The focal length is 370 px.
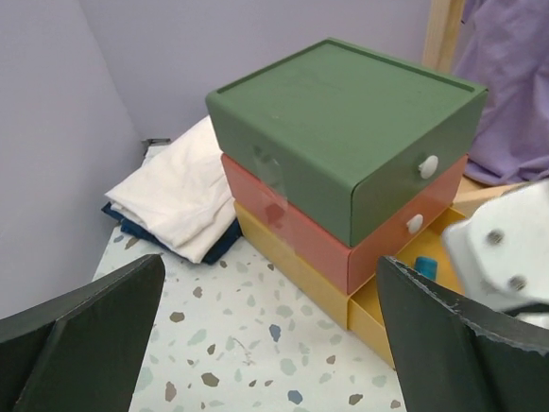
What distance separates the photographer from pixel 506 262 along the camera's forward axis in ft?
0.462

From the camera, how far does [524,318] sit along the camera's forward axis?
13.7 cm

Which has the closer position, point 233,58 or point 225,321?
point 225,321

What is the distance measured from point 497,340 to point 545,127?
0.517 m

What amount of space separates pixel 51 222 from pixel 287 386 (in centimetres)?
36.3

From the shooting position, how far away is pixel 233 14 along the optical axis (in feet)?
1.978

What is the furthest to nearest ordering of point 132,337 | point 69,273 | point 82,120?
point 82,120 > point 69,273 > point 132,337

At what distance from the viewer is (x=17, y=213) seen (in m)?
0.436

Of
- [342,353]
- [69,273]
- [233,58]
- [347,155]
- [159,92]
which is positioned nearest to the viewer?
[347,155]

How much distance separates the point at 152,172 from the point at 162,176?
2.0 centimetres

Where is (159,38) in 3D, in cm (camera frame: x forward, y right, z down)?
(63.0, -19.6, -28.6)

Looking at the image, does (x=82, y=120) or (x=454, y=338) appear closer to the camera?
(x=454, y=338)

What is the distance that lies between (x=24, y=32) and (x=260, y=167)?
0.369 m

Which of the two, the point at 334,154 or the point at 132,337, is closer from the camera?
the point at 132,337

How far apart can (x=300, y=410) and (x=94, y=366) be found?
314 millimetres

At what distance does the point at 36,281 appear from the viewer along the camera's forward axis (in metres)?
0.454

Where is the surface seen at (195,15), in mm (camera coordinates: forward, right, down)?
(605, -130, -313)

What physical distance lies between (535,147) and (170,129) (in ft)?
2.069

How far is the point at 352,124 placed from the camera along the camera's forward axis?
309 millimetres

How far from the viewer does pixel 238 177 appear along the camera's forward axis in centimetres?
41.0

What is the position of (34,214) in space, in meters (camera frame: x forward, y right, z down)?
(0.461, -0.295, 0.011)

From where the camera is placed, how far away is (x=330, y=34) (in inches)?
24.53

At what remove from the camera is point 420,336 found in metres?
0.101
